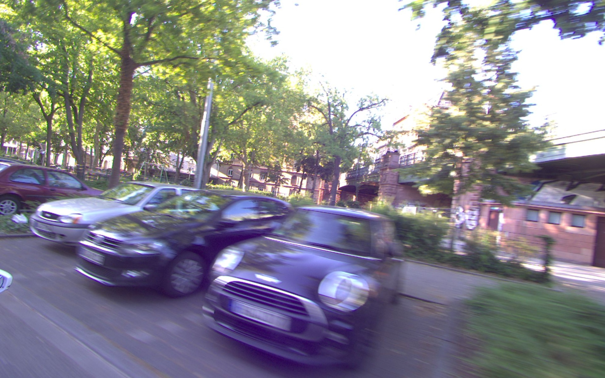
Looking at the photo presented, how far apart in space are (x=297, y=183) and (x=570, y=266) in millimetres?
51834

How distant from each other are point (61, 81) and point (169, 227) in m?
18.9

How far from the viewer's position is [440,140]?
32.0 ft

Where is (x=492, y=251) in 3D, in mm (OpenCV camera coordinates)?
(5900, 1613, 9709)

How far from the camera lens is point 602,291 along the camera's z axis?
909cm

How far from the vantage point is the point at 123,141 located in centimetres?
890

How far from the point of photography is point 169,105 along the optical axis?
18.1 m

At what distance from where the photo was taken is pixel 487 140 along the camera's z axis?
355 inches

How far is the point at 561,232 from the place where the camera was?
618 inches

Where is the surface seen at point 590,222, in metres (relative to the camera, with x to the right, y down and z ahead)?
(14.01, 1.19, 15.19)

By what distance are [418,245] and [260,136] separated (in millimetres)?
23059

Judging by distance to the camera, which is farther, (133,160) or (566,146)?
(133,160)

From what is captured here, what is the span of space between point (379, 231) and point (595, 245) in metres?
17.6

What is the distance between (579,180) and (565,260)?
5.57 meters

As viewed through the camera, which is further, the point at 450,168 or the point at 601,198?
the point at 601,198

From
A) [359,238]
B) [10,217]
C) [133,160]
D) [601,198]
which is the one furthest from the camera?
[133,160]

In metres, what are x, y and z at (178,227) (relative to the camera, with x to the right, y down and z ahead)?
(-1.65, 0.39, 4.09)

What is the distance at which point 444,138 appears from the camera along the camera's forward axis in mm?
9664

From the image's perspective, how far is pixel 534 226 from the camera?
16.3 m

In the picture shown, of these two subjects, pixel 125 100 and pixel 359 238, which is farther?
pixel 125 100

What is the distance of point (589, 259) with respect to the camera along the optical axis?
49.5 ft

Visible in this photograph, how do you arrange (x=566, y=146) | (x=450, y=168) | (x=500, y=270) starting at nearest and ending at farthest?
(x=500, y=270), (x=450, y=168), (x=566, y=146)

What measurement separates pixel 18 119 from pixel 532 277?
175 ft
